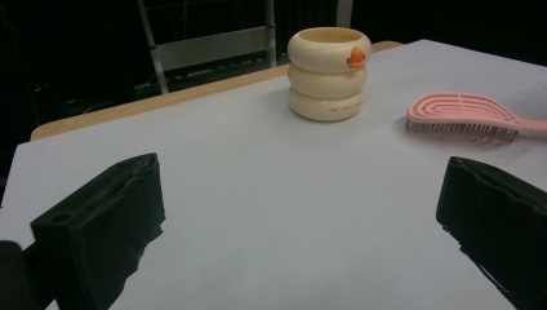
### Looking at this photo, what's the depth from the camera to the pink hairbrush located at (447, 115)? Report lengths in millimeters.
311 mm.

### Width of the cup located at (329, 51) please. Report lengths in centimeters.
10 cm.

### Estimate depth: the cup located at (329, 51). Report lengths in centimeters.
31 cm.

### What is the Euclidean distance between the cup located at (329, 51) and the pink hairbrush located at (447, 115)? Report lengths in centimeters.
15 cm.

